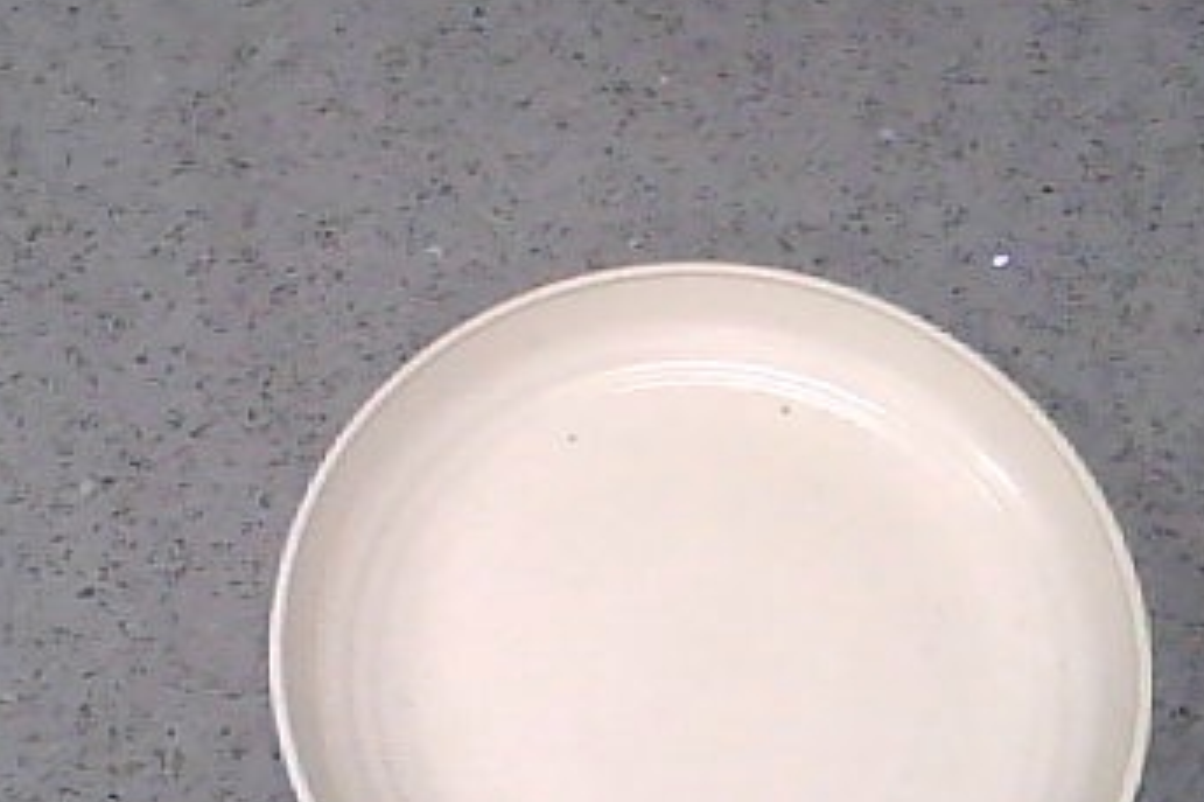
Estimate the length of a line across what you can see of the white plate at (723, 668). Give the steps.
Actual span ≈ 19.0 cm
Edges: (274, 668), (1146, 668)
Apparent span = 1146 - 274 = 872 px
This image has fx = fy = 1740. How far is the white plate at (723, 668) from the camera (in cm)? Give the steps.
Distance = focal length × actual span / apparent span = 1740 × 19.0 / 872 = 37.9 cm
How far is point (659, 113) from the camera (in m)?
0.492
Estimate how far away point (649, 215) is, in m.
0.474
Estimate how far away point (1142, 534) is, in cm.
43.7
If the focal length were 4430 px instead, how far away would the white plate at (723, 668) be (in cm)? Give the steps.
Distance = focal length × actual span / apparent span = 4430 × 19.0 / 872 = 96.5 cm
